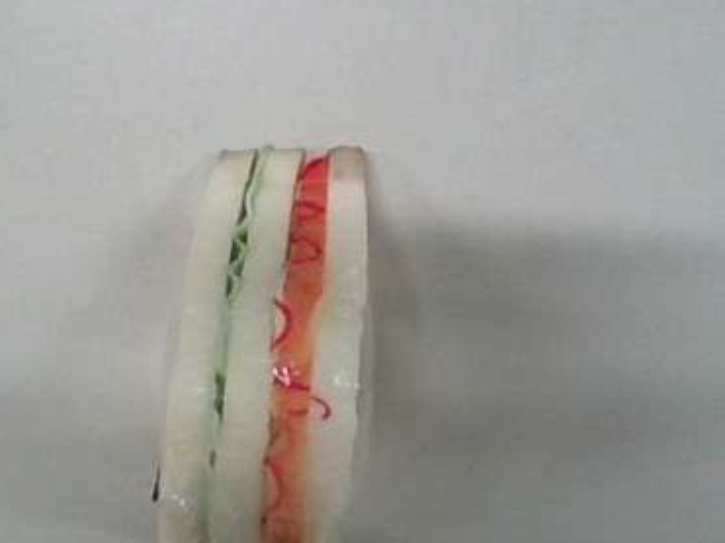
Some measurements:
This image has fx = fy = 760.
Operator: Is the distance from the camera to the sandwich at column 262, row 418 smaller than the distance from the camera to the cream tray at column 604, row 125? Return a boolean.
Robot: true
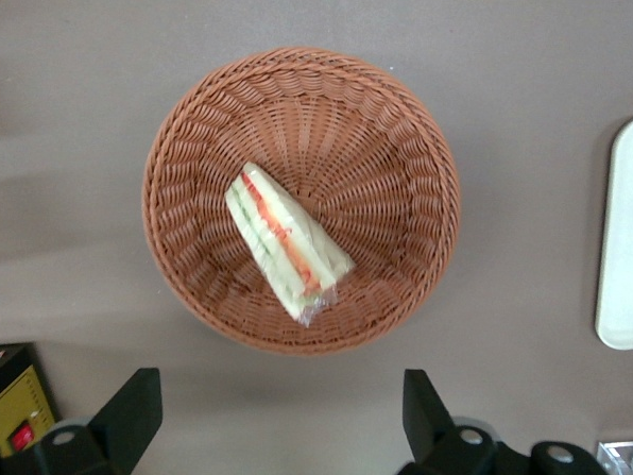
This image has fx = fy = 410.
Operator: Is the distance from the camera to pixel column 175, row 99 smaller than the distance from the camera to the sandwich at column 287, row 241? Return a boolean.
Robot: false
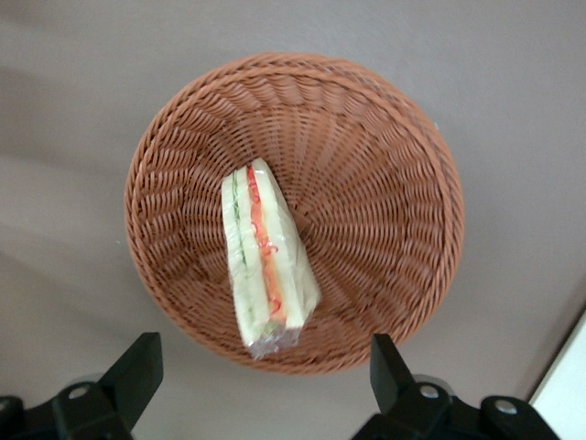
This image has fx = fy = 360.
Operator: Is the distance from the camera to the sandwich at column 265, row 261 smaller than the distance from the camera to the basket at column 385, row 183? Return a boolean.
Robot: true
